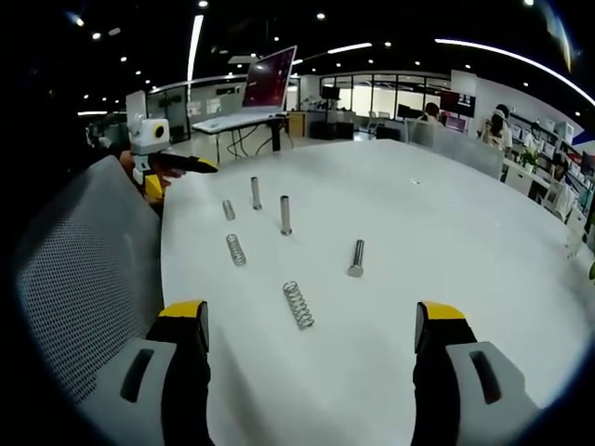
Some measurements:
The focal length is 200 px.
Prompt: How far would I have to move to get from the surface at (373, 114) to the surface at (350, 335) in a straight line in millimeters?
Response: 5841 mm.

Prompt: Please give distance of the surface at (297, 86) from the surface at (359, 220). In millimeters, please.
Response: 6348 mm.

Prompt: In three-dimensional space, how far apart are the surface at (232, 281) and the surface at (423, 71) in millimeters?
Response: 5897 mm.

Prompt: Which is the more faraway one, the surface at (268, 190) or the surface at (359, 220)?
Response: The surface at (268, 190).

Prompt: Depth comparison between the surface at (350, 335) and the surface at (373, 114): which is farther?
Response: The surface at (373, 114).

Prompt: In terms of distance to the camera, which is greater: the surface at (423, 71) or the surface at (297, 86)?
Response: The surface at (297, 86).

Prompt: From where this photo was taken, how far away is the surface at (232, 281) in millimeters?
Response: 211 mm.

